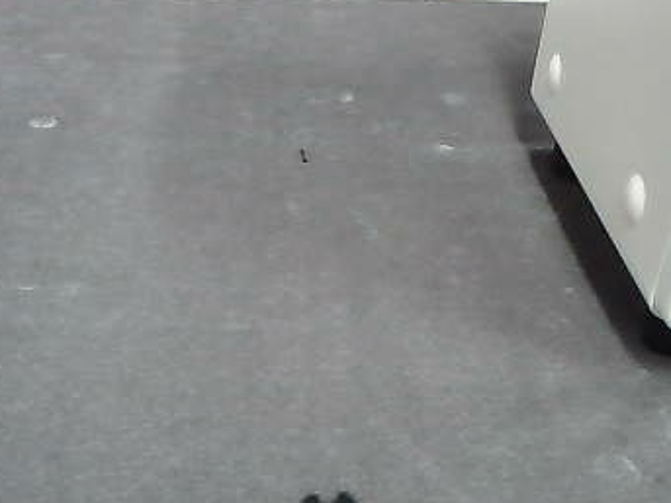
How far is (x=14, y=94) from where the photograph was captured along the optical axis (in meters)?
0.525

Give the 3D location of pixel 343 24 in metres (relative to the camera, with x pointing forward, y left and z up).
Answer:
(0.661, -0.006, 0.166)

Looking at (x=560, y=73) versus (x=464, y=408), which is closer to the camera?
(x=464, y=408)

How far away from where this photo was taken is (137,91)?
53.9 centimetres

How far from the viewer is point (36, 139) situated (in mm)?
477

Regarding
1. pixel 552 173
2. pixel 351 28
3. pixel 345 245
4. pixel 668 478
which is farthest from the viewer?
pixel 351 28

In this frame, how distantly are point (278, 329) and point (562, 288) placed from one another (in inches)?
4.88

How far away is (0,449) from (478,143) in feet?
1.018

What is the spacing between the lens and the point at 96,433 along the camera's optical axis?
0.292 metres

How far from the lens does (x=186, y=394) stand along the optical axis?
0.310 m

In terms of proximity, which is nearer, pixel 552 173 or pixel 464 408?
pixel 464 408

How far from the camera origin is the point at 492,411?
30.9 centimetres

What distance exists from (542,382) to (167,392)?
0.447ft

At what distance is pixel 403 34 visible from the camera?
2.133 feet

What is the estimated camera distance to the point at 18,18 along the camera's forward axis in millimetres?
642

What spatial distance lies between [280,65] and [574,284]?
0.921 ft

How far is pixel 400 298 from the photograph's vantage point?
1.201 ft

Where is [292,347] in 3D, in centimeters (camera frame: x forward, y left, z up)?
(33.6, 1.6, -3.7)

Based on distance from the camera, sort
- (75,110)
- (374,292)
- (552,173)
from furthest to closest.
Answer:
(75,110)
(552,173)
(374,292)

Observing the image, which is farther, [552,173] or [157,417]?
[552,173]

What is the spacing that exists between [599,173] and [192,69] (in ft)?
0.978

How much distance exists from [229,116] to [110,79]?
91 millimetres

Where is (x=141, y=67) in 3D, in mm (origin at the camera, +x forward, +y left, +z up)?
(571, 123, 116)
